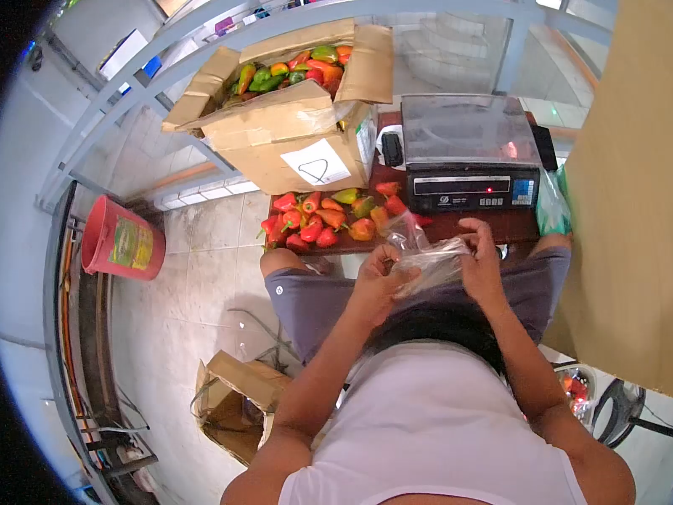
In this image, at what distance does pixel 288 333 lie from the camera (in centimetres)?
55.6

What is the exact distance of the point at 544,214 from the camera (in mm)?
454

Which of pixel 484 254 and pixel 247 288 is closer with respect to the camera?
pixel 484 254

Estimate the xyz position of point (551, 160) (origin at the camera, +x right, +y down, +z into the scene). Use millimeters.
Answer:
(628, -273, 532)

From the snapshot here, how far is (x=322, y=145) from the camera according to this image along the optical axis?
1.576 ft

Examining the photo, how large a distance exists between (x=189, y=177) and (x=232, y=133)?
112.6 cm

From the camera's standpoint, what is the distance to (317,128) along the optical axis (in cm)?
42.3

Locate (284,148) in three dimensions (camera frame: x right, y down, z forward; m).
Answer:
(-0.108, -0.200, 0.473)

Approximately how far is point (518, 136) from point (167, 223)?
2071 mm

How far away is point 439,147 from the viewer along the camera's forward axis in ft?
1.73

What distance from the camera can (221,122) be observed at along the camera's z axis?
17.47 inches

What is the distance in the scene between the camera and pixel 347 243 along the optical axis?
0.64m

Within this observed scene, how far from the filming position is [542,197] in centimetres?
48.5

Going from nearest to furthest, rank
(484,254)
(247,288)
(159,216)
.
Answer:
1. (484,254)
2. (247,288)
3. (159,216)

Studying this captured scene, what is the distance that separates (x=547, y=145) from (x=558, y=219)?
25.3 cm

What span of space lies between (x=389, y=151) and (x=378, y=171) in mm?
67

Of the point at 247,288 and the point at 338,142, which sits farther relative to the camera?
the point at 247,288

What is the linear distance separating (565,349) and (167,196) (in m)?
2.24

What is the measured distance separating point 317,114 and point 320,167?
0.533 feet

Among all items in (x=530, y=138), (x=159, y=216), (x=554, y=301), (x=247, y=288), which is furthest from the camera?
(x=159, y=216)

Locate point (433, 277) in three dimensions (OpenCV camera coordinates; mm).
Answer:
(159, 43, 406)

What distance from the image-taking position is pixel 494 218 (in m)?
0.56

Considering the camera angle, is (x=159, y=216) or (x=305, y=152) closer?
(x=305, y=152)
